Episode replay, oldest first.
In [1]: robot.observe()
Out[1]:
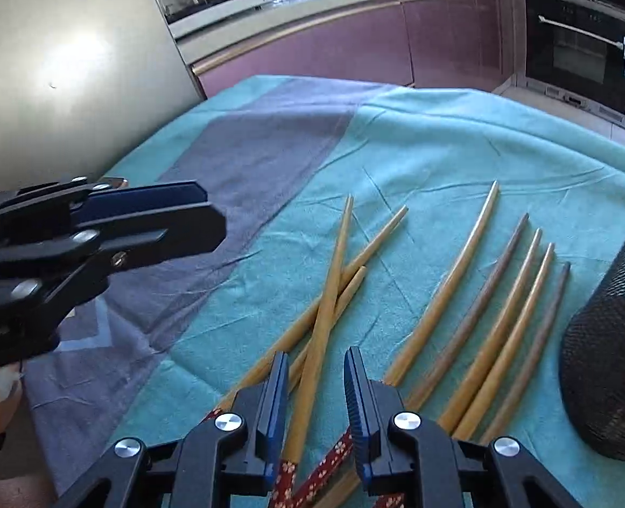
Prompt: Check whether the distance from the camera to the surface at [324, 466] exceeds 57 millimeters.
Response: Yep

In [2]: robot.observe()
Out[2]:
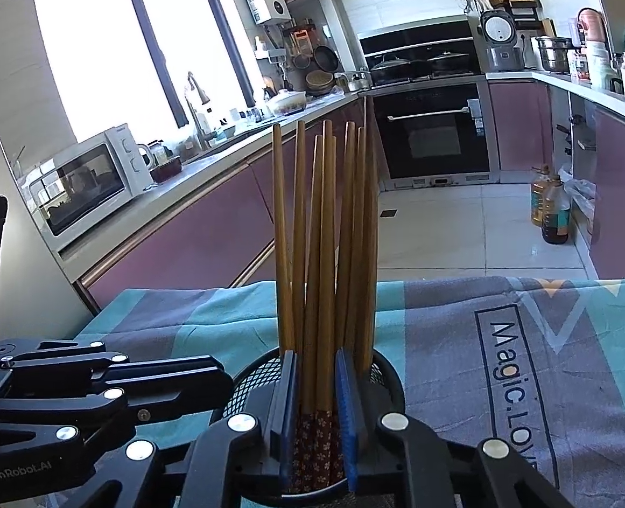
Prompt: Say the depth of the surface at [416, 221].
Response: Approximately 1951 millimeters

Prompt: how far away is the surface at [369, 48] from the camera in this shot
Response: Approximately 2311 millimeters

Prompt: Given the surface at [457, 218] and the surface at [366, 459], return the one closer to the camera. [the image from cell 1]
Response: The surface at [366, 459]

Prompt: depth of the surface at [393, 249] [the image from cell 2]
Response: Approximately 1769 millimeters

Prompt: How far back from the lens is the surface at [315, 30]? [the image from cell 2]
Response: Approximately 2428 millimeters

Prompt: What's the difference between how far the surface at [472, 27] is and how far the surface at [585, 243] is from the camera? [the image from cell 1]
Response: Approximately 1045 millimeters

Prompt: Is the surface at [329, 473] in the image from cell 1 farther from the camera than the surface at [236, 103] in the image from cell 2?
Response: Nope

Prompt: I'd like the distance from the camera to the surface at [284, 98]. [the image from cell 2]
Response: Approximately 1933 millimeters

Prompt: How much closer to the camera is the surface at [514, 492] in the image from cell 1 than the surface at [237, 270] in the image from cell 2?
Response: 1040 millimeters

